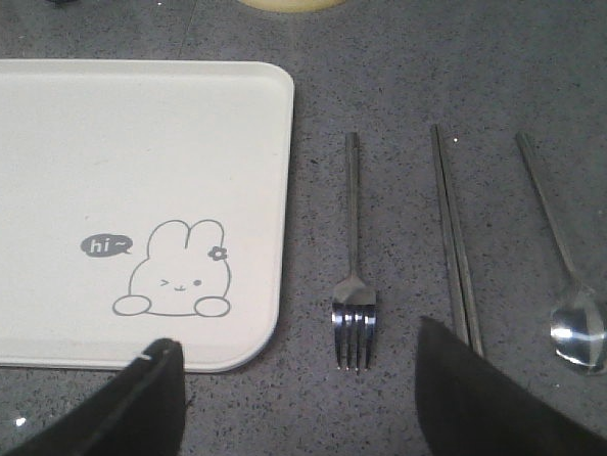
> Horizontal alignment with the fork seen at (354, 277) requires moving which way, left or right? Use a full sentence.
To bring the tool in line with the fork seen at (354, 277), nudge it right.
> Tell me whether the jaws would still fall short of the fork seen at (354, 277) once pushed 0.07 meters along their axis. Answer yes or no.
Yes.
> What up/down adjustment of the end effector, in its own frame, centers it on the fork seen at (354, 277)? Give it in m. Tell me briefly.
It's 0.057 meters down.
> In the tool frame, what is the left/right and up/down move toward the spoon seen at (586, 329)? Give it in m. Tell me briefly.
Go 0.153 meters right and 0.073 meters down.
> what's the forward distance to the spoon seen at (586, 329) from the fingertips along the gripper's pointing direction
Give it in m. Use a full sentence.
Counting only the direction the gripper points, the spoon seen at (586, 329) is ahead of the jaw tips by 0.141 meters.
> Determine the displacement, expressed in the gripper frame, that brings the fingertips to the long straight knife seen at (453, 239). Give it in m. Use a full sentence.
Move the gripper 0.094 meters right, 0.042 meters down and 0.193 meters forward.
